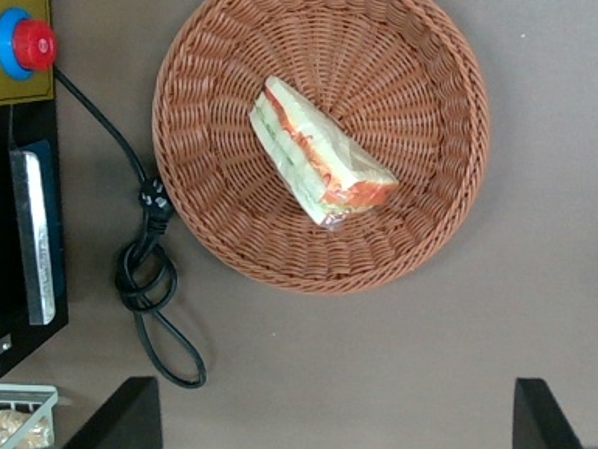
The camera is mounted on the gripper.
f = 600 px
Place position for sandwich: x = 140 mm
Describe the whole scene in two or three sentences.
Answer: A round woven basket holding a wrapped sandwich sits on a plain grey surface. To its left are a coiled black cable with a plug, a red button with a blue ring on a yellowish panel, and part of a dark box-like object. A pale slatted container is partly visible at the lower left, and two dark gripper fingers show at the bottom edge.
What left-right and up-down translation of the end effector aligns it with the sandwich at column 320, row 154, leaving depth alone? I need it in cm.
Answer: left 3.8cm / up 3.1cm
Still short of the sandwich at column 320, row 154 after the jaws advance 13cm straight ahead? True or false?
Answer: true
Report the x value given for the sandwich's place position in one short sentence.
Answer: The x value given for the sandwich's place position is 140 mm.
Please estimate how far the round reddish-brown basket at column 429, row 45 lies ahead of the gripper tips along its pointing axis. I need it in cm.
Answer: 38.3cm
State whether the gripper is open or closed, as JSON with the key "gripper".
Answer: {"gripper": "open"}
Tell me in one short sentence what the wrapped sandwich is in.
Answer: The wrapped sandwich is in the round wicker basket.
